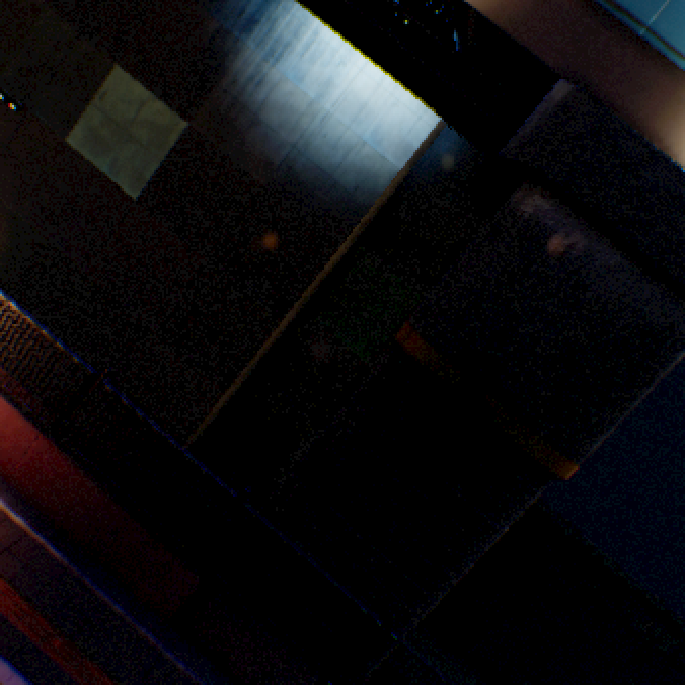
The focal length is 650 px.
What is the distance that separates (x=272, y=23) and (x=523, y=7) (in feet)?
37.6

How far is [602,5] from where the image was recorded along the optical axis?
8480 millimetres

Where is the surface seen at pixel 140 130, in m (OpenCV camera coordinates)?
(-6.23, -6.76, 19.98)

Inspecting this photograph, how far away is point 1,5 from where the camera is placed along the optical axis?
20.0 meters

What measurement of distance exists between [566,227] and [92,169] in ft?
55.1

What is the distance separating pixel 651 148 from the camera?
26.6 ft

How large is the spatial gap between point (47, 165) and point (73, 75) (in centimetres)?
299

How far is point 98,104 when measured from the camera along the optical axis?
2011 centimetres

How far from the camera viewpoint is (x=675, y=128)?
8697 millimetres

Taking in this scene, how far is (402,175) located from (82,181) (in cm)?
1025

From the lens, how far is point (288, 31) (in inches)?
713

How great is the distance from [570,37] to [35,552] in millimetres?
10313

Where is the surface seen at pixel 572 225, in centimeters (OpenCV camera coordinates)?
(325, -168, 871)

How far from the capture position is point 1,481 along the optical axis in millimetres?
9953

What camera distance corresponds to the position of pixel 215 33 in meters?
18.6

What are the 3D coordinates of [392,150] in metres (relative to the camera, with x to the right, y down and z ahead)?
(1.50, -5.72, 18.27)

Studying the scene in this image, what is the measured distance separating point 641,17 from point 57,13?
1826cm

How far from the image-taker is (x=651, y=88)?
8631 millimetres
